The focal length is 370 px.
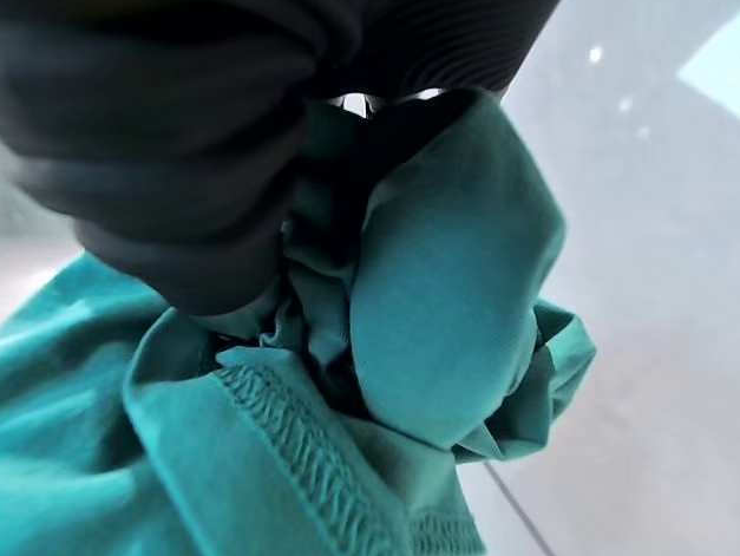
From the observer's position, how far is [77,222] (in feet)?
0.203

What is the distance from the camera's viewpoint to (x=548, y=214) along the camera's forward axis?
0.255ft

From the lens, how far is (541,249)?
7.5 cm

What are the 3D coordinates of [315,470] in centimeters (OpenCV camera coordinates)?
(-1.0, 3.4, 6.4)

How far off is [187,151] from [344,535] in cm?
6.5

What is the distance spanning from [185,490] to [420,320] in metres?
0.052

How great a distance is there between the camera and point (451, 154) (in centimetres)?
7.0

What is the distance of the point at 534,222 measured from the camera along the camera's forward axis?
0.075 m

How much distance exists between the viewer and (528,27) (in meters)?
0.070

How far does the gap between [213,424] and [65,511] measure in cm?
3.0

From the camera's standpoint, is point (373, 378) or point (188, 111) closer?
point (188, 111)

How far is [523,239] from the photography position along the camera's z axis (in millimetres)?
74

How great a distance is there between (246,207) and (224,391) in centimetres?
3.5

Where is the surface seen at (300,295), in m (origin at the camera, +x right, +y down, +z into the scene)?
(-0.014, 0.004, 0.076)

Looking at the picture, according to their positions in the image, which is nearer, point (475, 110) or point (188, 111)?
point (188, 111)

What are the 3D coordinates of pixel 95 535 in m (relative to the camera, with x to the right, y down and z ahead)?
(-0.048, 0.045, 0.060)

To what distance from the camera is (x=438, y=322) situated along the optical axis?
72 millimetres

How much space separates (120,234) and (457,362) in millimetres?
64

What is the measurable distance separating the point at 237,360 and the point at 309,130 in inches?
1.83

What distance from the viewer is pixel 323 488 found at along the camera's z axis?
6.3cm
